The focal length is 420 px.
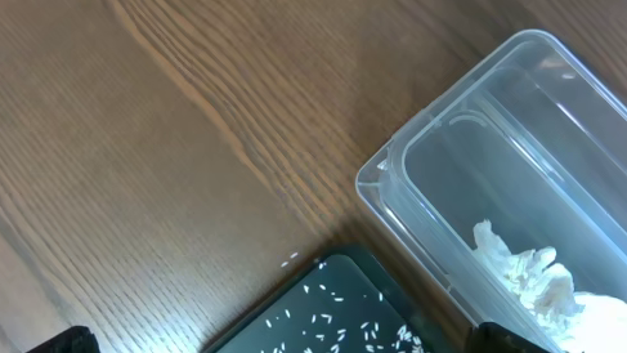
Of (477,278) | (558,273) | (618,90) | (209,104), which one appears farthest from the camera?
(618,90)

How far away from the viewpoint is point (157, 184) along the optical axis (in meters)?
0.35

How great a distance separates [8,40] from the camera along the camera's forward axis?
35.9 centimetres

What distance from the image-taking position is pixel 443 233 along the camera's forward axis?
13.55 inches

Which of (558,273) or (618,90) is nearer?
(558,273)

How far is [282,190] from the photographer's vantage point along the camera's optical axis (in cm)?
35.3

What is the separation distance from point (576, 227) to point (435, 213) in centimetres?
12.1

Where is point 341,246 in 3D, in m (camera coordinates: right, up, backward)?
(0.023, -0.058, -0.347)

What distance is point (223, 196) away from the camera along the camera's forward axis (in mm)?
349

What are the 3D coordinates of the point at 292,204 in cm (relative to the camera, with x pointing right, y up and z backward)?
(-1.8, -2.4, -35.2)

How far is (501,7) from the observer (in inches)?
15.62

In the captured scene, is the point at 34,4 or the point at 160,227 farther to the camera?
the point at 34,4

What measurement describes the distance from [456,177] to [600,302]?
13.5 cm

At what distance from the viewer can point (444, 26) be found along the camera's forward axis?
390mm

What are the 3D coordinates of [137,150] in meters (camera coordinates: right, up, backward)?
(-0.152, 0.023, -0.351)

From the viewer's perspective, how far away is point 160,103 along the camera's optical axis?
0.36m

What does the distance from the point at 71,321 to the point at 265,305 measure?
16.1 centimetres

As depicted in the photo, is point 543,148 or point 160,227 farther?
point 543,148

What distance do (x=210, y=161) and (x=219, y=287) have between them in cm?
10.6

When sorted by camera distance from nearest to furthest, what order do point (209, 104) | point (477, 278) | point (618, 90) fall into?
point (477, 278)
point (209, 104)
point (618, 90)

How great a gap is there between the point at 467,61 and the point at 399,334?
243 millimetres

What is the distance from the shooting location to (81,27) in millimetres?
366

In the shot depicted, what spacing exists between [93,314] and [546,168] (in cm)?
40.1
